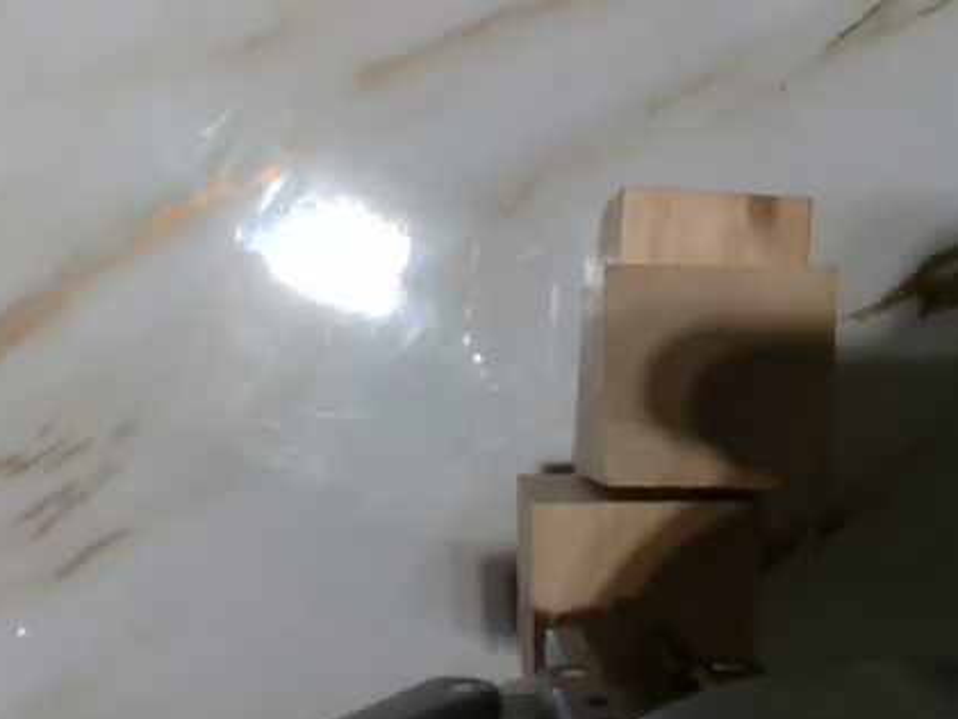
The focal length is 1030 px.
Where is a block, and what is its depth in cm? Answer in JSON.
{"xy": [706, 365], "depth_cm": 21.9}
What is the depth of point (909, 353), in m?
0.315
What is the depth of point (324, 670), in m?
0.333
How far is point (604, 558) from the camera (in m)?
0.214
